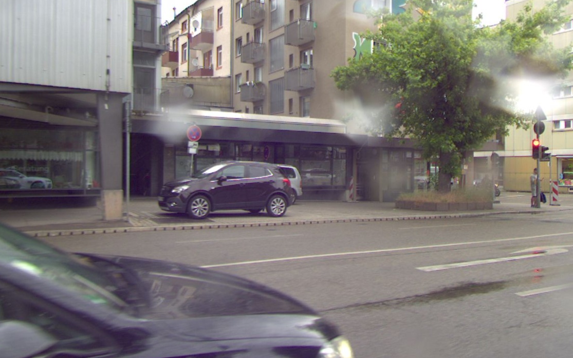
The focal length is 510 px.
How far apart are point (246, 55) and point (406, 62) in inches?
742

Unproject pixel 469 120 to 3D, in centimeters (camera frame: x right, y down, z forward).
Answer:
(745, -230, 2059)

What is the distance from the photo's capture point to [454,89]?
19050 mm

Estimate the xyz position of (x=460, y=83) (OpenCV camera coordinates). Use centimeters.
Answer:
(654, -346, 1903)

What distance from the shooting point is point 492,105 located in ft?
72.6

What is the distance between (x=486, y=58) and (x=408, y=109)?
12.5 ft

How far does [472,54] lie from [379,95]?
359 centimetres

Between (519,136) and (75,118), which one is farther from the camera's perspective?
(519,136)

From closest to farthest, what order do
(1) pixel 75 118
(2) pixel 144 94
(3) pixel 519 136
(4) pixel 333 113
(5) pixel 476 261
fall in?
(5) pixel 476 261, (1) pixel 75 118, (2) pixel 144 94, (4) pixel 333 113, (3) pixel 519 136

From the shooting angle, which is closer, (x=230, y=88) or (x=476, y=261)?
(x=476, y=261)

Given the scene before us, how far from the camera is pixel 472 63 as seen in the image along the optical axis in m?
17.7

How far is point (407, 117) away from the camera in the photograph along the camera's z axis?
19962 millimetres

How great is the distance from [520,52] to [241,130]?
11.2m

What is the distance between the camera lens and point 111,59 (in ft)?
42.7

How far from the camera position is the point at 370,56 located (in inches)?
771

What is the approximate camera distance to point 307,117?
26.3 metres

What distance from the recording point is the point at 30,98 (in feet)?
49.9

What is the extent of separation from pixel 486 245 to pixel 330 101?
19890mm

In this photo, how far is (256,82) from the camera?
3532cm

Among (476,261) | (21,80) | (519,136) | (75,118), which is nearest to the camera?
(476,261)

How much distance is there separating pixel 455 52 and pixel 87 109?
12461mm

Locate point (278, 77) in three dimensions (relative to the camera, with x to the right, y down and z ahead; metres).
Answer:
(-0.60, -6.91, 35.39)
